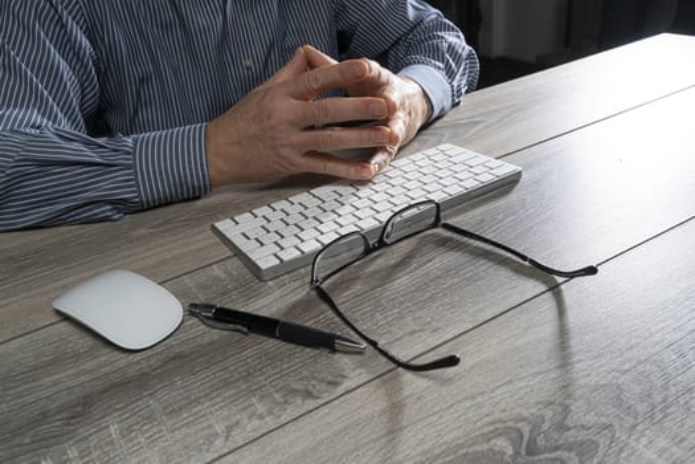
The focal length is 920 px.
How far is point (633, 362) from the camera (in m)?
0.588
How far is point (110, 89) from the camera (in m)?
1.047
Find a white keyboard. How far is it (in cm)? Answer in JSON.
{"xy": [358, 207], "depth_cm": 77.8}
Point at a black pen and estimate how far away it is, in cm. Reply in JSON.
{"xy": [272, 328], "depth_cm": 63.4}
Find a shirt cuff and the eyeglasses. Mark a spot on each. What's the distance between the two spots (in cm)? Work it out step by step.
Shirt cuff: pixel (171, 166), depth ≈ 83.2 cm
Eyeglasses: pixel (393, 235), depth ≈ 74.5 cm
Gap in the image plane ≈ 20.6 cm
Depth gap = 83.2 - 74.5 = 8.7 cm
Total distance = √(gap in the image plane² + depth gap²) = √(20.6² + 8.7²) = 22.4 cm
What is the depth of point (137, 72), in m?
1.043
